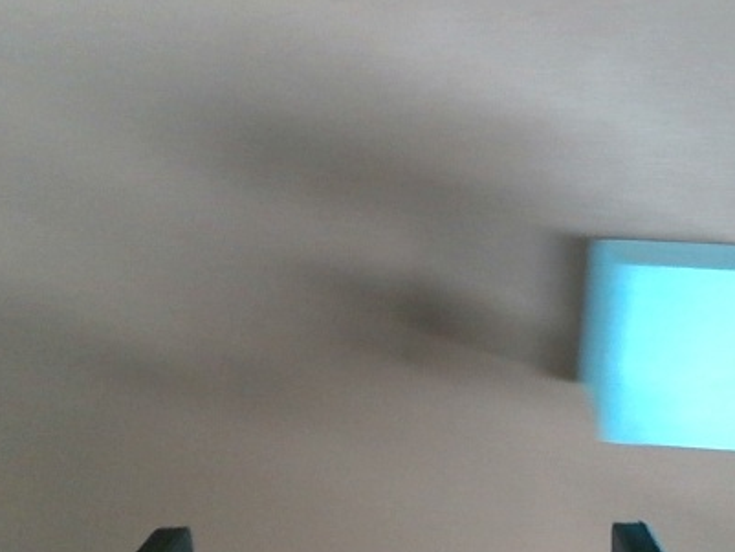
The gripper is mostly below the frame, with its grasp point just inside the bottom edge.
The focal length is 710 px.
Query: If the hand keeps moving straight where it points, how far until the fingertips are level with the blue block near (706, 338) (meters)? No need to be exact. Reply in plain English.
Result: The gripper's remaining advance to be level with the blue block near (706, 338) is 0.05 meters.
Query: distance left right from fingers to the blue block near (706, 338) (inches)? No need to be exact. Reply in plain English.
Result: The side offset from the fingertips to the blue block near (706, 338) works out to 3 inches to the right.
